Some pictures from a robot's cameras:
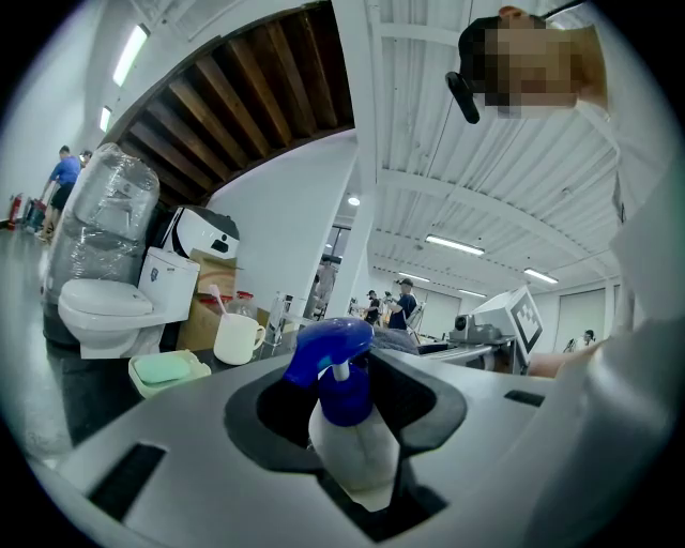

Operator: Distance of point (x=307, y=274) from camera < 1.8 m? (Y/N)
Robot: Y
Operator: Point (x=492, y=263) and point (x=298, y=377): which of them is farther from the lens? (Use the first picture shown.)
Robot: That's point (x=492, y=263).
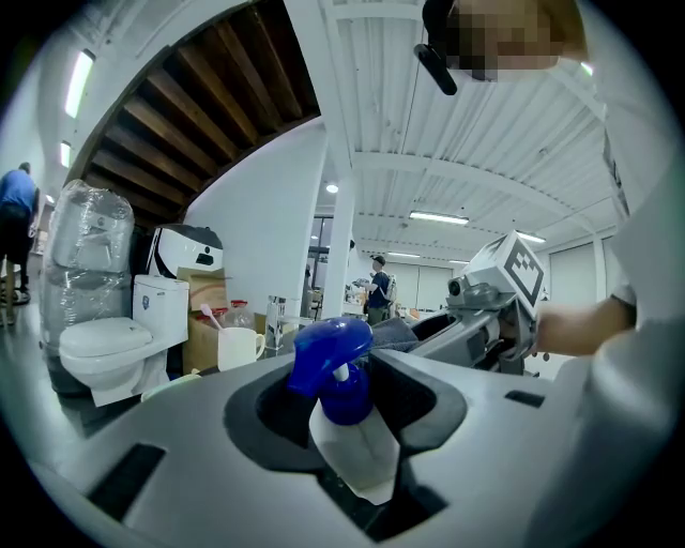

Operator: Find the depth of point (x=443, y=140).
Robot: Around 1.43 m.
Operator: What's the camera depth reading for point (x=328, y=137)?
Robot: 1.42 m, roughly.
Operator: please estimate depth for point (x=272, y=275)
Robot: Maybe 1.25 m.
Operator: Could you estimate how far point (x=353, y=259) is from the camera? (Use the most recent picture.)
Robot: Looks like 4.82 m.
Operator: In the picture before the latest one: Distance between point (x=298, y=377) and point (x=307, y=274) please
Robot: roughly 1.22 m
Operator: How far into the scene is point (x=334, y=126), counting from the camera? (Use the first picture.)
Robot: It's roughly 1.35 m from the lens.
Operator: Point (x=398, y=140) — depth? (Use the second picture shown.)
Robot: Looks like 1.60 m.
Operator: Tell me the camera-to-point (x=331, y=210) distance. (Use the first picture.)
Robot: 1.35 m or so.
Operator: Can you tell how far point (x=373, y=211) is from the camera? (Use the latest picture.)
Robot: That's 3.55 m.
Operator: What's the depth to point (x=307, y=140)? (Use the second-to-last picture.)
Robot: It's roughly 1.39 m from the lens.
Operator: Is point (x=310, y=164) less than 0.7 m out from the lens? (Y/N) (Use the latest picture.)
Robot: N
